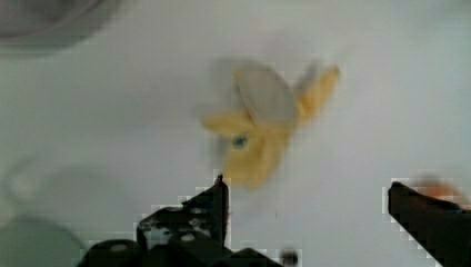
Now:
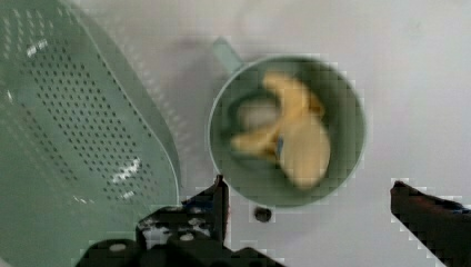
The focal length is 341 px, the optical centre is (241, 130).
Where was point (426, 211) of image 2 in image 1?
on the gripper
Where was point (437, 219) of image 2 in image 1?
on the gripper
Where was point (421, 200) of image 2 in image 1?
on the gripper
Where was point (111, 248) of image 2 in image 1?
on the gripper
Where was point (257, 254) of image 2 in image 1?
on the gripper
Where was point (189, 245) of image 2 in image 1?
on the gripper
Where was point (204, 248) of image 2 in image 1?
on the gripper
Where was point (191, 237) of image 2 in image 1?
on the gripper
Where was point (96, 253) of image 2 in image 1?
on the gripper
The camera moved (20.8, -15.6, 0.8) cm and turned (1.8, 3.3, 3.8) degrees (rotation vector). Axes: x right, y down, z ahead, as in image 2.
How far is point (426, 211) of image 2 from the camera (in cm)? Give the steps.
Match in image 1: it moves with the camera, so can't triangulate
Depth by eye ≈ 13.7 cm
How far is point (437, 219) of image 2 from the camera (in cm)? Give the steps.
Match in image 1: it moves with the camera, so can't triangulate
Depth by eye ≈ 13.2 cm
